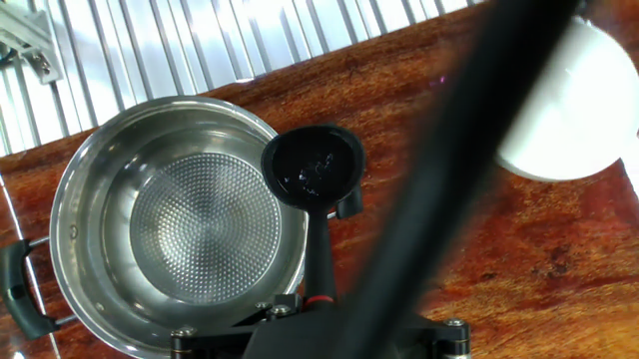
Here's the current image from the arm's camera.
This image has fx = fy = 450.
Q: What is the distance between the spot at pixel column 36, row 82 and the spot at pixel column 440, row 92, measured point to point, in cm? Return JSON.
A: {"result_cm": 54.1}
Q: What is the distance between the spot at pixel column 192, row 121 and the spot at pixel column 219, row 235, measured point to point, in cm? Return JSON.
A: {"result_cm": 14.4}
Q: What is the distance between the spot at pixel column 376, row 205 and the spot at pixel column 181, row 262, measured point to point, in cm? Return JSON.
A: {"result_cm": 25.5}
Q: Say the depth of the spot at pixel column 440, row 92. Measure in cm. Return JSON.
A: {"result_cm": 58.7}
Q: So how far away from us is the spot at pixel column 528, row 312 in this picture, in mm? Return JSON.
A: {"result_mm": 555}
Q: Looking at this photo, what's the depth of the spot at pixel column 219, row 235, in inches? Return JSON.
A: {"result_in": 22.2}
